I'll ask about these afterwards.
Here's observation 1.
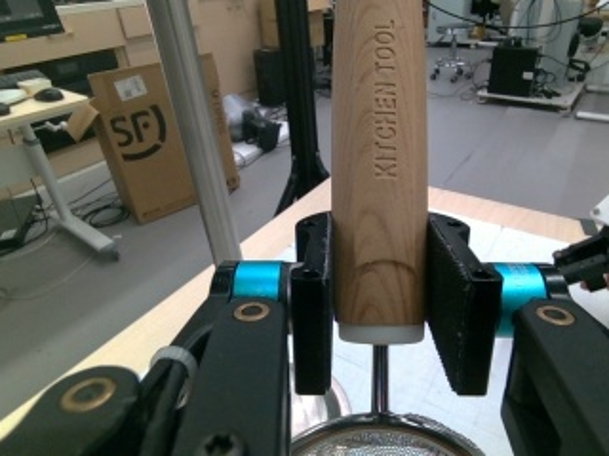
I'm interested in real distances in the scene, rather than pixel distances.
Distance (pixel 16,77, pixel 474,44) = 3.99 metres
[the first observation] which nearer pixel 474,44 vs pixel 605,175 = pixel 605,175
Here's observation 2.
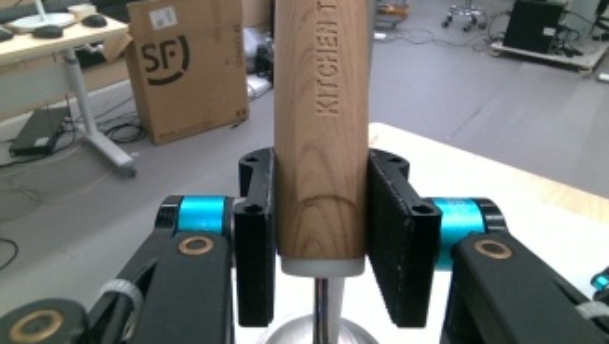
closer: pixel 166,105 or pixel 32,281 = pixel 32,281
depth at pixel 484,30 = 3.64 metres
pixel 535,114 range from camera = 2.39 metres
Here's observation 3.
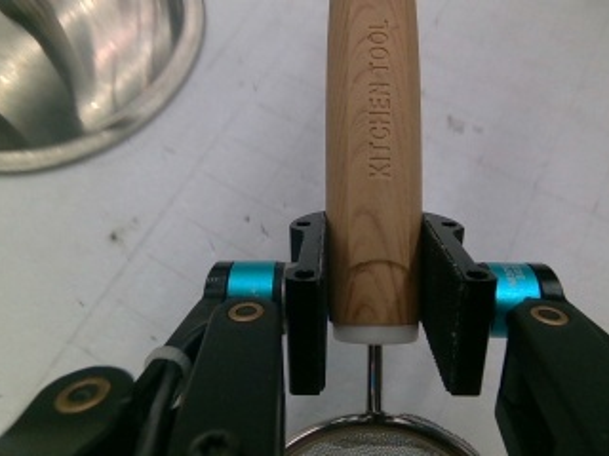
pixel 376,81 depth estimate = 0.09 metres
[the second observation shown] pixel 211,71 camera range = 1.89 metres
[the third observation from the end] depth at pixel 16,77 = 1.57 metres
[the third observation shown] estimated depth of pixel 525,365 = 0.06 metres
